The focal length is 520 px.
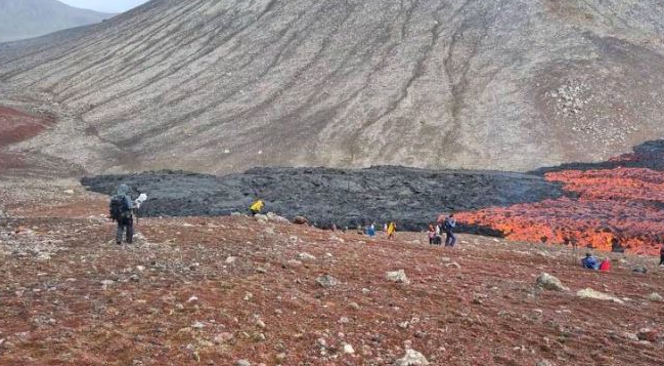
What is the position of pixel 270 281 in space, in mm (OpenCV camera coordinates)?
(-1315, 2102, 11127)

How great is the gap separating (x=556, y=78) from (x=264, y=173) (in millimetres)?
33525

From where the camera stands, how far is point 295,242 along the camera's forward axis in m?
15.3

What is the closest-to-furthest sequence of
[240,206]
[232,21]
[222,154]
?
[240,206]
[222,154]
[232,21]

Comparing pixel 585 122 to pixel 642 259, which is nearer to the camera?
pixel 642 259

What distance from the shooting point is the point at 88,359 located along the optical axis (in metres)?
6.89

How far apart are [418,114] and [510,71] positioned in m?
13.4

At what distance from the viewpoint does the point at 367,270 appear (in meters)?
13.3

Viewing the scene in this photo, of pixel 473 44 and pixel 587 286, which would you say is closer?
pixel 587 286

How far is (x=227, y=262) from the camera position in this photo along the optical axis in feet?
39.7

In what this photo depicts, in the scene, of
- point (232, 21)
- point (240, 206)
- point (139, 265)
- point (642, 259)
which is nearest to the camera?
point (139, 265)

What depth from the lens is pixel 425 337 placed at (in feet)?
29.9

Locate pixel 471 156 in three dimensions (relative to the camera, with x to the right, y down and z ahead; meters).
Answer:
(12.00, -2.29, 45.09)

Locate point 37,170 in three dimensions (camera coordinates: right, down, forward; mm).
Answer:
(-23393, -975, 41071)

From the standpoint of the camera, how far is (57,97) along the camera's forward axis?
222 ft

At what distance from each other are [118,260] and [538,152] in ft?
132

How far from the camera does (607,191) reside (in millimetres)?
33806

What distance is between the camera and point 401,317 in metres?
10.0

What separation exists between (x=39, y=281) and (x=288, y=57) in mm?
57951

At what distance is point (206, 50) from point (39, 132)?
25.5 m

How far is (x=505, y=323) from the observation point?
33.7ft

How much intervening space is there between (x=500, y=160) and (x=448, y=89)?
1474cm

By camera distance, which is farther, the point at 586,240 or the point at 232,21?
the point at 232,21
